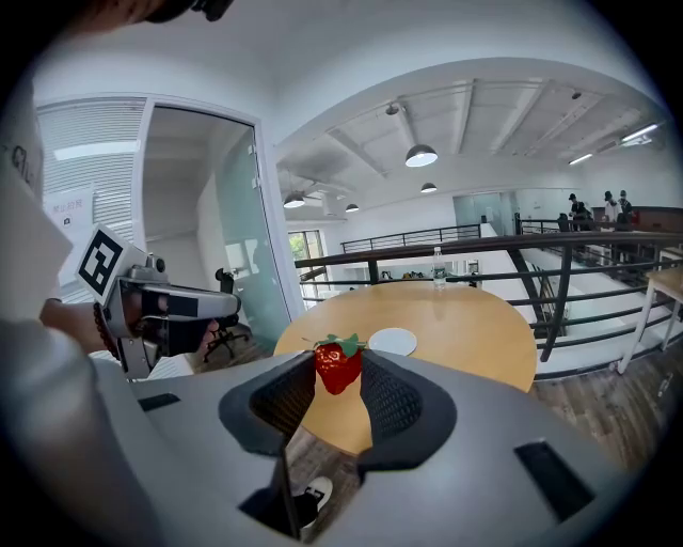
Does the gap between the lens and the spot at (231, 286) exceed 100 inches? Nope.
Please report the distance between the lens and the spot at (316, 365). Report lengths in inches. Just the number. 4
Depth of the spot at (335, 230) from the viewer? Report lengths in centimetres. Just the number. 766
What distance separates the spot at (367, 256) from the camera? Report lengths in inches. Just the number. 47
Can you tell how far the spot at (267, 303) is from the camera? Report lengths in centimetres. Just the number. 162
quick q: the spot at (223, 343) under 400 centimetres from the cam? Yep.
